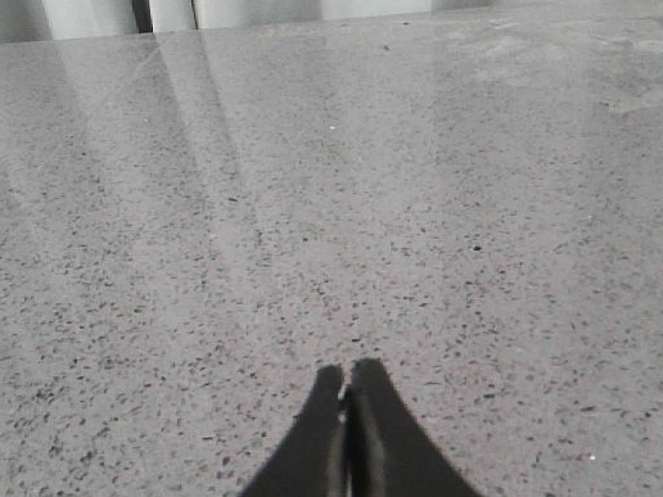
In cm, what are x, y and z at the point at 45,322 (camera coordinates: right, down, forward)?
(-10.9, 2.8, 24.6)

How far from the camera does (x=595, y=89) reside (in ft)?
1.300

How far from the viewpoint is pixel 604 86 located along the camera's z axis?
15.71 inches

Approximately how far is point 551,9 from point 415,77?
0.209m

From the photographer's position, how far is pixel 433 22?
1.879ft

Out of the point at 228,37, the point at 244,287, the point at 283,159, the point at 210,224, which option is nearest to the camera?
the point at 244,287

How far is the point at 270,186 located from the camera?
32.6cm

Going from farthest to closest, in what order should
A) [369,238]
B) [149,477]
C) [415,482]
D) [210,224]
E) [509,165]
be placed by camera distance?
[509,165], [210,224], [369,238], [149,477], [415,482]

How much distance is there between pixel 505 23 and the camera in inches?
21.54

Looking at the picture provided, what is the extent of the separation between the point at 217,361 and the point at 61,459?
0.054 metres

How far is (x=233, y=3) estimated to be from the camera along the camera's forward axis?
61.3 cm

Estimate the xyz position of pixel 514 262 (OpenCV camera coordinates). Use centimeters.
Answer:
(7.3, 0.6, 25.0)

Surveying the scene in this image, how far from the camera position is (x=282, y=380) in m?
0.207

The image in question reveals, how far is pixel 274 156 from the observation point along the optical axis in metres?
0.358

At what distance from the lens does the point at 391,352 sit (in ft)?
0.701

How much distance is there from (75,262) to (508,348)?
0.613 feet

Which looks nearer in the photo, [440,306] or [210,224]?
[440,306]

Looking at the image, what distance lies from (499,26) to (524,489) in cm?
46.3

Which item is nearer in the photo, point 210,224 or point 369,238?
point 369,238

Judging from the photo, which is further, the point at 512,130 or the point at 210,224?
the point at 512,130

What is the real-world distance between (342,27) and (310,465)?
0.559 meters

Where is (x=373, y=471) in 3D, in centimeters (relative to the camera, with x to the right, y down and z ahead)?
(0.5, 2.8, 7.9)

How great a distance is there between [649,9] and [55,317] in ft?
1.753
